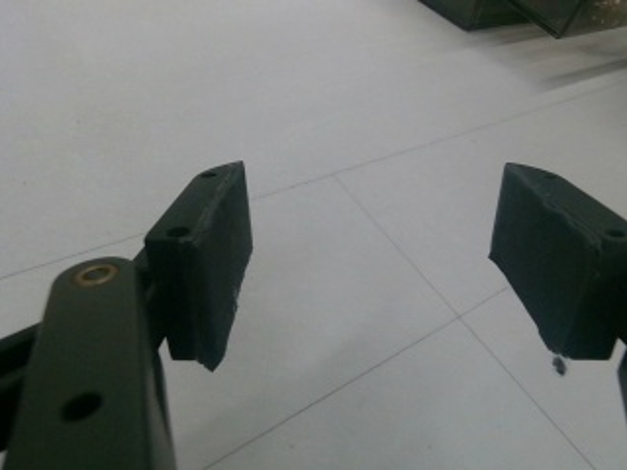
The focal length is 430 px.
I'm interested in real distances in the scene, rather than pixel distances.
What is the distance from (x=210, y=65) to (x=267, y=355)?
7.91 inches

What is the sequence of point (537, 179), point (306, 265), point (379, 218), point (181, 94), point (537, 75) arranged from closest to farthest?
point (537, 179) → point (306, 265) → point (379, 218) → point (181, 94) → point (537, 75)

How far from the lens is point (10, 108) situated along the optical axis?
22.4cm

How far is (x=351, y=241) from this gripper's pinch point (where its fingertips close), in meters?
0.08

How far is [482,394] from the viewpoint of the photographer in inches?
5.61

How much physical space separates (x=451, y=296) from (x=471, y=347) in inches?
0.89

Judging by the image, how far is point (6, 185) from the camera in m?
0.19

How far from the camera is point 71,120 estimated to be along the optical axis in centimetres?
22.2

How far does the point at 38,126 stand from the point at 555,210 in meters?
0.23

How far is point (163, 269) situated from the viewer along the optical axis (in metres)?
0.08

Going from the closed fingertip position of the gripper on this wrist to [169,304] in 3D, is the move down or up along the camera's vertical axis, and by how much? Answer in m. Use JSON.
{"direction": "down", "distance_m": 0.018}

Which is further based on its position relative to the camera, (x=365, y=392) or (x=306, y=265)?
(x=306, y=265)

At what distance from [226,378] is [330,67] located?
22.0cm

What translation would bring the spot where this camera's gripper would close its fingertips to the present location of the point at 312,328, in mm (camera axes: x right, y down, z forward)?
(-13, 38, 48)

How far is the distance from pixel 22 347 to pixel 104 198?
5.07 inches

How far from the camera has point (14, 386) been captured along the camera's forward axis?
66mm

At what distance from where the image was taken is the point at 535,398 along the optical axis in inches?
5.61

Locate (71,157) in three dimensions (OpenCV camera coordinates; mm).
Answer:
(-111, -36, 204)

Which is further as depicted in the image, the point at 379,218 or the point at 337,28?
the point at 337,28

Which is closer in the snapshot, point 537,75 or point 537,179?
point 537,179

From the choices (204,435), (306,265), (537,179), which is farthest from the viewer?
(306,265)

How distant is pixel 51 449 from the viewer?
0.159ft

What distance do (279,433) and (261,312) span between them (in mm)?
43

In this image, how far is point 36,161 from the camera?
200 mm

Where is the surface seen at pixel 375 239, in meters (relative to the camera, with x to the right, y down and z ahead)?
(0.027, 0.002, 0.186)

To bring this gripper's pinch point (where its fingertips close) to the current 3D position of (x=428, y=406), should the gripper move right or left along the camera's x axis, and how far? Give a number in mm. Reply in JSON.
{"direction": "right", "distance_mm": 25}

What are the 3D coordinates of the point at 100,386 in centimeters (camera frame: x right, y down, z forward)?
(-2.7, 1.9, 5.6)
